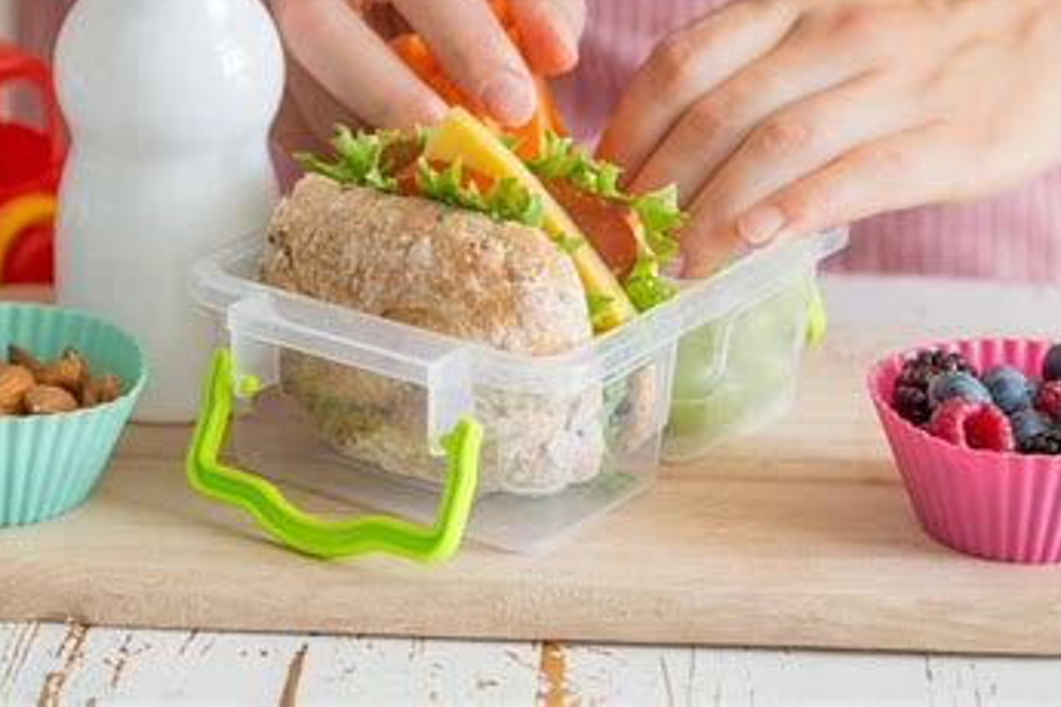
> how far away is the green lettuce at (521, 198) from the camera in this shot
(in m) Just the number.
1.103
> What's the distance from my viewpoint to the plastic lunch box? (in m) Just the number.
1.091
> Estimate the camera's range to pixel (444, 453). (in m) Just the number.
1.093
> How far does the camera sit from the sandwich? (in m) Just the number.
1.090
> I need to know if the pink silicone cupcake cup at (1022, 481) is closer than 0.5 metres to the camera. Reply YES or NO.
NO
